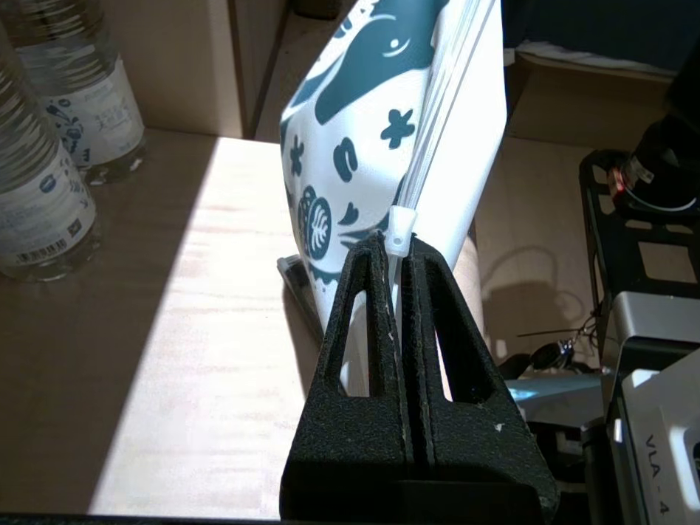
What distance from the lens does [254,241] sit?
0.331 m

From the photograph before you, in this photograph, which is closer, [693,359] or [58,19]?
[58,19]

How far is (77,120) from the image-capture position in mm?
292

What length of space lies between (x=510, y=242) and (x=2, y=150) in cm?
118.5

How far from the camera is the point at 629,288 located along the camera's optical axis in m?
0.486

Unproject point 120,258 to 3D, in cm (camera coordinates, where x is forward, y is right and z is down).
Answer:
(31.3, -15.0, -0.2)

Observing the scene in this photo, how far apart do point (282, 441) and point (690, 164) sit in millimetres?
486

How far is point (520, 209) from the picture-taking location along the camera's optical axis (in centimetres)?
132.4

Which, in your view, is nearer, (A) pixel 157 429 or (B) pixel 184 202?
(A) pixel 157 429

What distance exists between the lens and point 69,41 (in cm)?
26.2

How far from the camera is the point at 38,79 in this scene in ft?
0.872

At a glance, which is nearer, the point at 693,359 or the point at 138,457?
the point at 138,457

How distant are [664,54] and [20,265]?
1417mm

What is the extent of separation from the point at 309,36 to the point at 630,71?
1.029m

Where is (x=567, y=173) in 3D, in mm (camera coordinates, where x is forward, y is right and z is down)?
(1438, 653, -268)

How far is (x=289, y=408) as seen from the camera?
0.264m

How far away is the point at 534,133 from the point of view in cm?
146.1
